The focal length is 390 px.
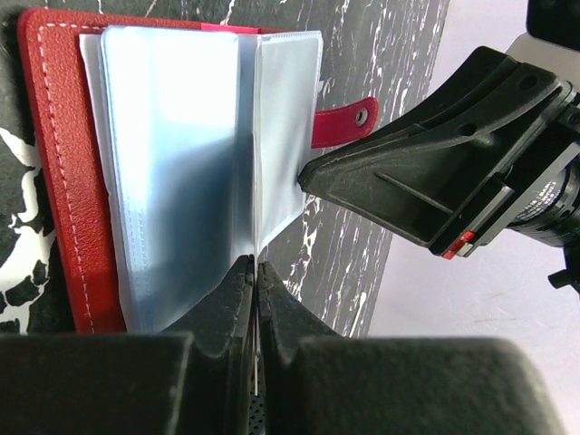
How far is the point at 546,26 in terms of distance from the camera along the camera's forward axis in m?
0.21

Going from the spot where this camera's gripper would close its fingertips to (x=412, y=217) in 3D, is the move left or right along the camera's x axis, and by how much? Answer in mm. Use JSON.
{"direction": "right", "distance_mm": 80}

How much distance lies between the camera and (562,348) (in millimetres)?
681

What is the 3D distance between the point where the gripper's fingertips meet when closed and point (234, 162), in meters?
0.04

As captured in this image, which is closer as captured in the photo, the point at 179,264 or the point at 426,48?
the point at 179,264

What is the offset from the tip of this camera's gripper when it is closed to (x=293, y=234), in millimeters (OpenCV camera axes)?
(15, -8, 109)

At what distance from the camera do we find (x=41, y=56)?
7.9cm

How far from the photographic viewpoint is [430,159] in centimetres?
19.5

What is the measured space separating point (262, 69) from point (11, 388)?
0.14 m

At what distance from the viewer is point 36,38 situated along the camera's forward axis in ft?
0.25

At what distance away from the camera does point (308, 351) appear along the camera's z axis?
0.114 ft

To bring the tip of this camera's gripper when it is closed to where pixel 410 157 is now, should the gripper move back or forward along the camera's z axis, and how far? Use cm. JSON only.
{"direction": "forward", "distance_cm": 4.4}

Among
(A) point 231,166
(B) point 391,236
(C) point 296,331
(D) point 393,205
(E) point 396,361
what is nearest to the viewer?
(E) point 396,361

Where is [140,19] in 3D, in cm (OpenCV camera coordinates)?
(-4.1, -5.4, 10.4)

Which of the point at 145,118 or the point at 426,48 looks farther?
the point at 426,48

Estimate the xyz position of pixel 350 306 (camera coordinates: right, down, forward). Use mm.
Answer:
(78, 117, 519)

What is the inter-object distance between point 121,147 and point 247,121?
6.3 centimetres

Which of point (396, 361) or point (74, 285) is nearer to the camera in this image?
point (396, 361)

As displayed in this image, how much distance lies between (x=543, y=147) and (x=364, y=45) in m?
0.16

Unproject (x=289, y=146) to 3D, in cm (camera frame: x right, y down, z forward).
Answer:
(-0.1, -3.4, 19.1)

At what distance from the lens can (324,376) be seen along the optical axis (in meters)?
0.03

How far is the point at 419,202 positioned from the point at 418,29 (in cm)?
38.3

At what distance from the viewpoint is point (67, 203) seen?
9.2 cm

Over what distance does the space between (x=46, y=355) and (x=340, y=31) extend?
0.856ft

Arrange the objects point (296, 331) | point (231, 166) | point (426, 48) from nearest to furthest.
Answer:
point (296, 331), point (231, 166), point (426, 48)

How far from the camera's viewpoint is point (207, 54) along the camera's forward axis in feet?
0.41

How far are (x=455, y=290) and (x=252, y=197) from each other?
26.19 inches
